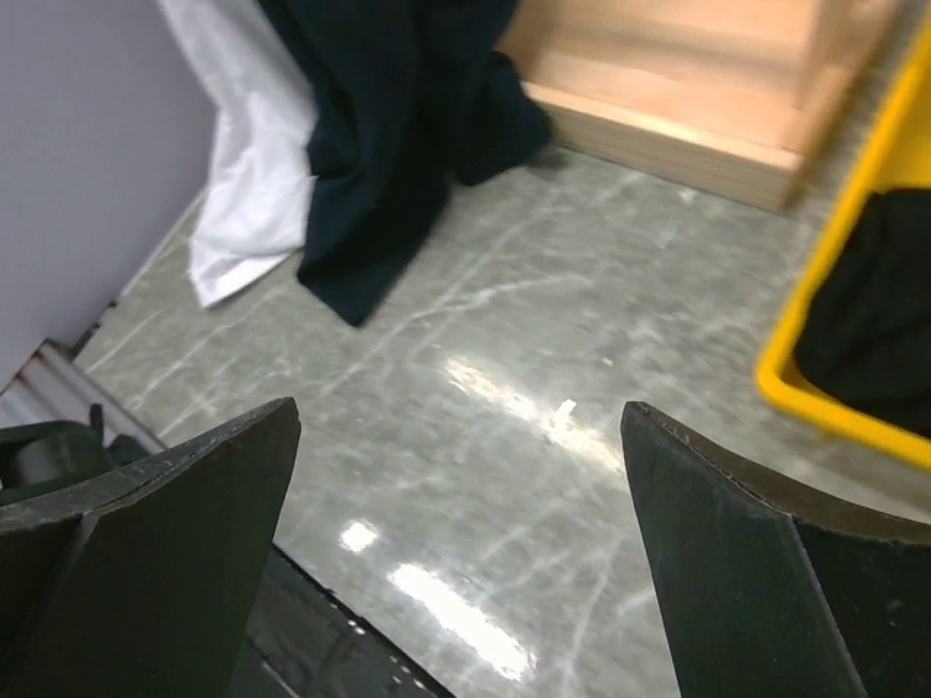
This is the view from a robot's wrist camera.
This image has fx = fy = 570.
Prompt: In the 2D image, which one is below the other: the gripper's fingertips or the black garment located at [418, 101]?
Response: the gripper's fingertips

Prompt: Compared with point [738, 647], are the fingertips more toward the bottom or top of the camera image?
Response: top

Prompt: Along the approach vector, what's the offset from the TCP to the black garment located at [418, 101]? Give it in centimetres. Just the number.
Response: 39

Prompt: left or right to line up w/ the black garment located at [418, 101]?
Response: left

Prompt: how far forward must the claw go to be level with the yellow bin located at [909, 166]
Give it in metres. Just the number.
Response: 0.29

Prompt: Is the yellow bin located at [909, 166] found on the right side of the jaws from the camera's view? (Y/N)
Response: Y

